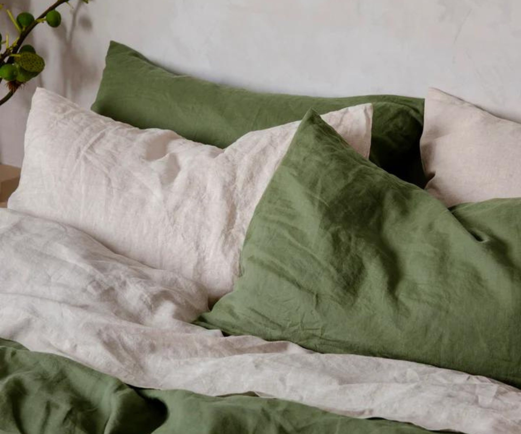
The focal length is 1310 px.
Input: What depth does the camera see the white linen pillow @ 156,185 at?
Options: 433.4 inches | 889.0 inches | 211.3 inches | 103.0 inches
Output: 103.0 inches
